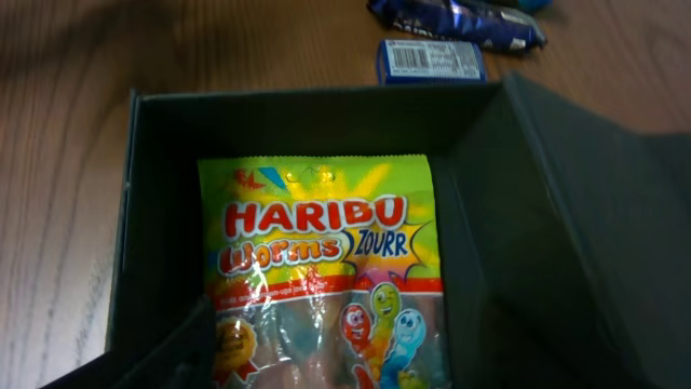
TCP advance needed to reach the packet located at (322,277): 0.08 m.
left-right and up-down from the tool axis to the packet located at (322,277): 0.01 m left / 0.05 m down.
